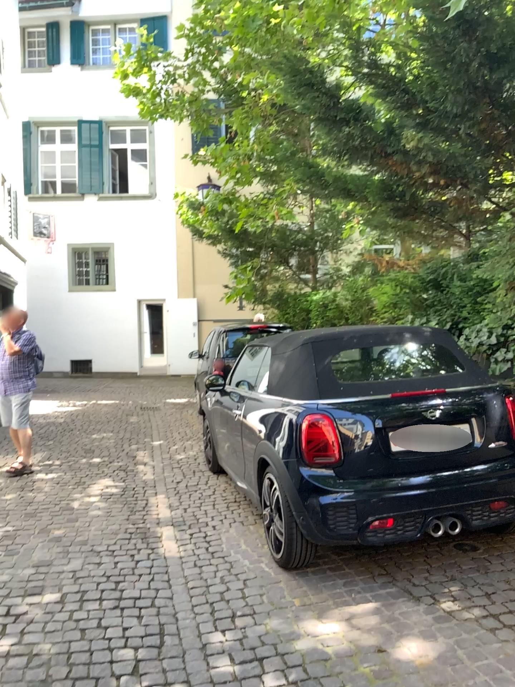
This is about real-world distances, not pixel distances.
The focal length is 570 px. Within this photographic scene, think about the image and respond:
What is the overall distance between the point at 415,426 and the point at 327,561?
101 cm

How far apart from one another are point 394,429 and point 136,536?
1998mm

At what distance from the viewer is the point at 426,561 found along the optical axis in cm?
339

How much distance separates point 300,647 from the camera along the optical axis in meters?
2.58

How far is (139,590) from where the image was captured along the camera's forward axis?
3223 mm

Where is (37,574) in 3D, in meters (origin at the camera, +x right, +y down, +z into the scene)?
(-1.32, 1.39, 3.42)

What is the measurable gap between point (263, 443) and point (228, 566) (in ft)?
2.58

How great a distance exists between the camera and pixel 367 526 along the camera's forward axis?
3129 mm

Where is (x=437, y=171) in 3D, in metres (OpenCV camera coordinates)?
(1.51, -1.43, 4.84)

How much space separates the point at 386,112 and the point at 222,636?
156 inches

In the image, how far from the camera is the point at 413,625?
2709 mm

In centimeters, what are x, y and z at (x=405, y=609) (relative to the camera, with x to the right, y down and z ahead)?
(73, 133, 286)

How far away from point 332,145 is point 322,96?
1.41ft

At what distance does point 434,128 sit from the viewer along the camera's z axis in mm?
4688

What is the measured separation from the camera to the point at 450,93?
13.7 ft

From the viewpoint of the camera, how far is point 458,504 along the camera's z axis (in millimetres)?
3219

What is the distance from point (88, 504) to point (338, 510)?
2465 mm

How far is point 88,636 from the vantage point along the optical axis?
2707mm
